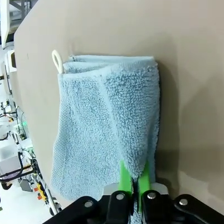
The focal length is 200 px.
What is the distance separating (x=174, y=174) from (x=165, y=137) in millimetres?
31

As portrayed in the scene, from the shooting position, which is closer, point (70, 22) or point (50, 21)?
point (70, 22)

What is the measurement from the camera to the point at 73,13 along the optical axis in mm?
224

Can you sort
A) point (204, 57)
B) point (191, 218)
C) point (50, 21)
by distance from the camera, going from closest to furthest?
point (191, 218)
point (204, 57)
point (50, 21)

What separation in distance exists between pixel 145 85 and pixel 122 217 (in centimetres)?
7.8

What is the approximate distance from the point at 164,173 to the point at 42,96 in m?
0.340

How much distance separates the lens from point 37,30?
370 mm

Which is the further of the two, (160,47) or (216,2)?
(160,47)

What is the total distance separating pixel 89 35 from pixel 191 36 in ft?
0.409

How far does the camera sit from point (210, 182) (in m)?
0.120

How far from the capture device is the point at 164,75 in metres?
0.134

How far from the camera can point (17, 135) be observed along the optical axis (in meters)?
2.275

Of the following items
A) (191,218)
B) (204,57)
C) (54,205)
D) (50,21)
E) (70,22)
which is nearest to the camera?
(191,218)

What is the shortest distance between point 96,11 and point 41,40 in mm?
208

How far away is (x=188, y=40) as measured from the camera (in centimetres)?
11.1

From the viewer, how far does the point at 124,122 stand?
12.8 cm

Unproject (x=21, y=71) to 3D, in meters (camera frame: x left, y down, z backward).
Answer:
(0.291, -0.129, -0.596)

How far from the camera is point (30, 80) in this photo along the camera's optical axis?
49.7 cm

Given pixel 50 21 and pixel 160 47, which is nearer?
pixel 160 47

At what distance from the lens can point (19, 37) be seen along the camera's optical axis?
54.6 centimetres

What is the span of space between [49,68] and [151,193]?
29.3cm

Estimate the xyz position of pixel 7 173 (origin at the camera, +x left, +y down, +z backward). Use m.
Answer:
(1.225, 0.693, -2.047)

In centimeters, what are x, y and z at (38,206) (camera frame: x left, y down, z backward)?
(145.0, 181.4, -344.7)
